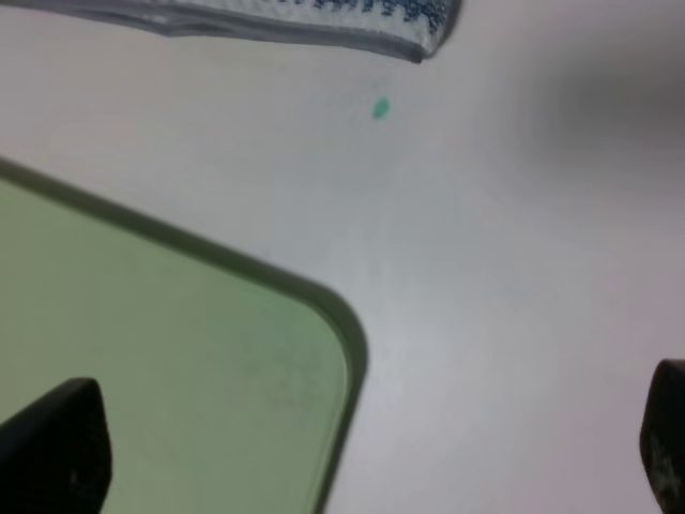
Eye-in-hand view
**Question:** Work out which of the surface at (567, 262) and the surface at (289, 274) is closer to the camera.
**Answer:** The surface at (567, 262) is in front.

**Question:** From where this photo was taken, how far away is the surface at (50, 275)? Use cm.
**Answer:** 35.4 centimeters, roughly.

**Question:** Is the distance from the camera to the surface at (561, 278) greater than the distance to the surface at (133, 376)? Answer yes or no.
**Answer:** No.

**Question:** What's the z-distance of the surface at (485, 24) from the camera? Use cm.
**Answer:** Roughly 26.4 centimeters.

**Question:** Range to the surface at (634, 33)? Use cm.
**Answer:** Roughly 24.8 centimeters from the viewpoint.

